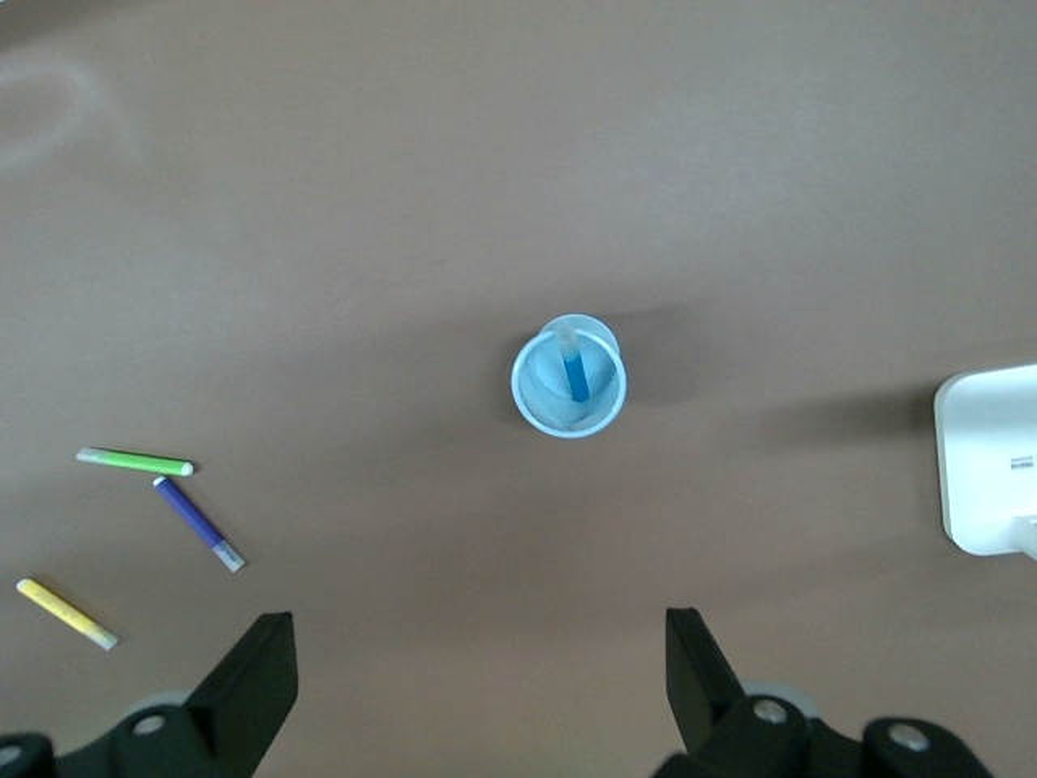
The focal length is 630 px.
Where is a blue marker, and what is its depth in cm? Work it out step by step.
Pixel: (164, 485)
Edge pixels: (158, 479), (239, 567)
Span in pixels = √((239 − 158)² + (567 − 479)²) = 120 px
Real span ≈ 13.0 cm
Depth = focal length × real span / span in pixels = 630 × 13.0 / 120 = 68.2 cm
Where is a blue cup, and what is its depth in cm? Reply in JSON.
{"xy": [541, 393], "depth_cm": 57.2}
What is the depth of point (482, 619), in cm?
66.9
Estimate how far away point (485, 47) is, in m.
0.533
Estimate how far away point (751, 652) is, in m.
0.631
